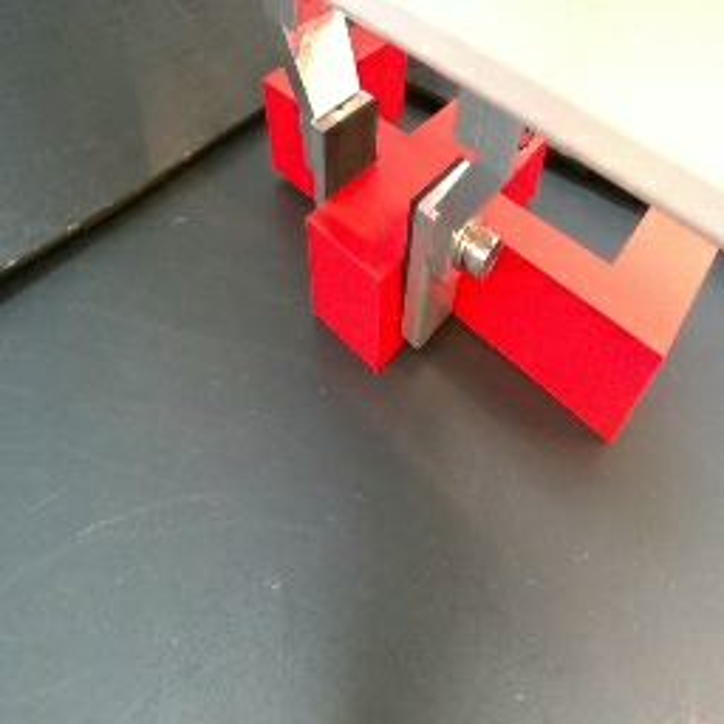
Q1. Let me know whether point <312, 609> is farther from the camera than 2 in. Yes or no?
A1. Yes

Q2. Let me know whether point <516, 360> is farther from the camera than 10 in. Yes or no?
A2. No

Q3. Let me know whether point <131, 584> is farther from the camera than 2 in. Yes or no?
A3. Yes

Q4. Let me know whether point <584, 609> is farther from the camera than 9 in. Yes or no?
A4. No

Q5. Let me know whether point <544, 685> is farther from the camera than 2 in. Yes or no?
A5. Yes

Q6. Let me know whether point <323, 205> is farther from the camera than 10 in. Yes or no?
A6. No

